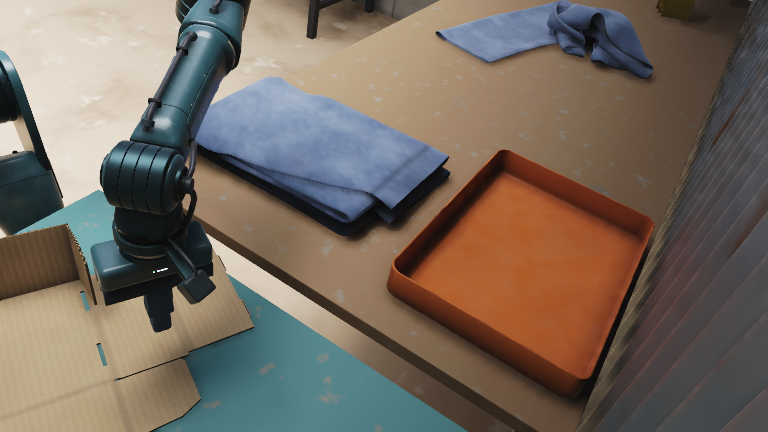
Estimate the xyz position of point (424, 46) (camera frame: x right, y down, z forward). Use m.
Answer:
(0.099, -0.415, 1.453)

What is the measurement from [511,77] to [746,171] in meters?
0.80

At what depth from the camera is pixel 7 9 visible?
283.4 cm

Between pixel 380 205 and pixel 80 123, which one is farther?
pixel 80 123

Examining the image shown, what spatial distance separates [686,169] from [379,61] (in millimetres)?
728

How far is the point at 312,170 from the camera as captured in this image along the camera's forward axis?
923mm

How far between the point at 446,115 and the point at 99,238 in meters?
0.70

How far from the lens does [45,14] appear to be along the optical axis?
286.1 cm

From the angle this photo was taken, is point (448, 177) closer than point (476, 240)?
No

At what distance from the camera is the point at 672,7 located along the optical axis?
1.91m

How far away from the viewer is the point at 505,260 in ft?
3.02

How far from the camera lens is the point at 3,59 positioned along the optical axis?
0.98 meters

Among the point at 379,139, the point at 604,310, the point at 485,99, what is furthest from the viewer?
the point at 485,99

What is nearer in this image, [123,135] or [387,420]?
[387,420]

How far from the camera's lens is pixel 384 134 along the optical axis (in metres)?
1.05

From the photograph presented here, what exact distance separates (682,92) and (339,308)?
1.18m

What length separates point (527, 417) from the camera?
72.1 cm

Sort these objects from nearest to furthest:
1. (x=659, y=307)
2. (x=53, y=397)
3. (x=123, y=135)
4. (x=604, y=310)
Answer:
(x=53, y=397), (x=659, y=307), (x=604, y=310), (x=123, y=135)

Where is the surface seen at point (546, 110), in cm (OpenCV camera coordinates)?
(36.0, -23.4, 131.6)

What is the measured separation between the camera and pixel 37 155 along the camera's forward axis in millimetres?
1026

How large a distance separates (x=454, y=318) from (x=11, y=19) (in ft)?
9.53

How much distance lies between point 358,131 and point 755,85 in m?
0.66

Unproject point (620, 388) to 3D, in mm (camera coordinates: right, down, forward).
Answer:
(286, 208, 717)
